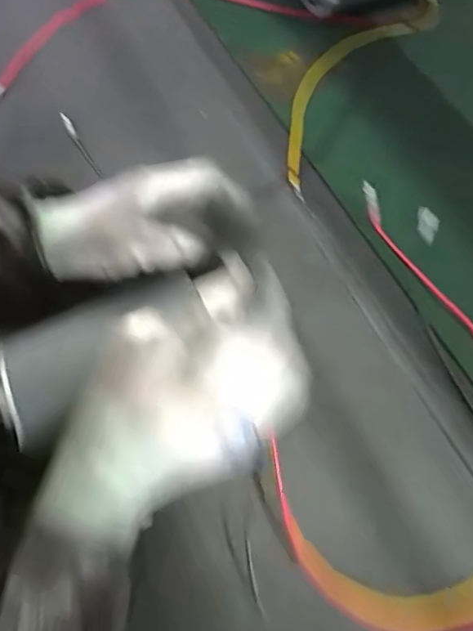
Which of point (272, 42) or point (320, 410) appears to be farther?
point (272, 42)

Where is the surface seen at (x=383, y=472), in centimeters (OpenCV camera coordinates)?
(9.9, 10.0, 38.0)

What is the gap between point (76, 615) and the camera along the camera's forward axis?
0.236 m

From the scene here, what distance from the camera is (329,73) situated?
46.4 cm

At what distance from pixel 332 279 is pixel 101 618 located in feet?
0.889

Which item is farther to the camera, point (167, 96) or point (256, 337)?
point (167, 96)

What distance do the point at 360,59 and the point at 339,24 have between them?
1.97 inches

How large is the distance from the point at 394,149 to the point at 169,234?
269mm

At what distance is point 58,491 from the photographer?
0.787ft

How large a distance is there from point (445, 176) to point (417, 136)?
48 millimetres

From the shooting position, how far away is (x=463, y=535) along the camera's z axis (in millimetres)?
371

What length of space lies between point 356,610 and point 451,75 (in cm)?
48.7

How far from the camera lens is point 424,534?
0.368 meters

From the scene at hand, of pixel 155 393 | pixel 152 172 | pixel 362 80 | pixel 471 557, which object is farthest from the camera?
pixel 362 80

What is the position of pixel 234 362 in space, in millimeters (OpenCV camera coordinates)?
(-2, 19, 242)

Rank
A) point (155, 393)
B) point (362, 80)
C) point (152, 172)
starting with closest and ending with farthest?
point (155, 393)
point (152, 172)
point (362, 80)

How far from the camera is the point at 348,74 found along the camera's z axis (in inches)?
18.57

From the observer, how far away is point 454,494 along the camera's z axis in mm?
378

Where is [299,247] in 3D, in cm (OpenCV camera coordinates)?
(5.2, -6.2, 41.6)

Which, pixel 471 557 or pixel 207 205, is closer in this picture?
pixel 207 205

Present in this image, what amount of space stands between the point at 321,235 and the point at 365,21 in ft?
0.909

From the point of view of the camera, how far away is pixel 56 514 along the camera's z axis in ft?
0.782

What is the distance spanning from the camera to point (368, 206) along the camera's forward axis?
43.0 cm
